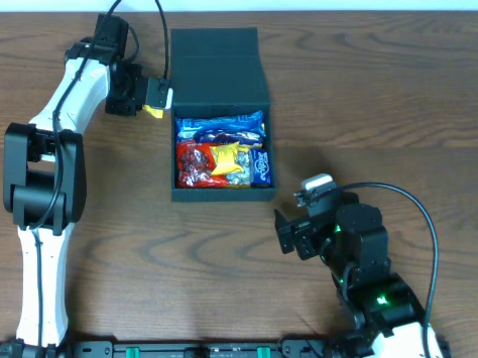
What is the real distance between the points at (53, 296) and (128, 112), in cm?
39.1
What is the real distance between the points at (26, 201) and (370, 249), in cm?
44.2
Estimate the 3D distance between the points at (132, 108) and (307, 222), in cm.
39.8
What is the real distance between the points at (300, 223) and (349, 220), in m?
0.124
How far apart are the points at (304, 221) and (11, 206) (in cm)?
43.1
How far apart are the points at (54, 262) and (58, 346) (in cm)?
14.4
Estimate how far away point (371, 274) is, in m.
0.607
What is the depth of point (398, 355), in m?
0.534
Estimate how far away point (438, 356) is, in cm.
52.7
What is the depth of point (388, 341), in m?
0.543
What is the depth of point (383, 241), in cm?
58.0
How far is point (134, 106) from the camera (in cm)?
89.4
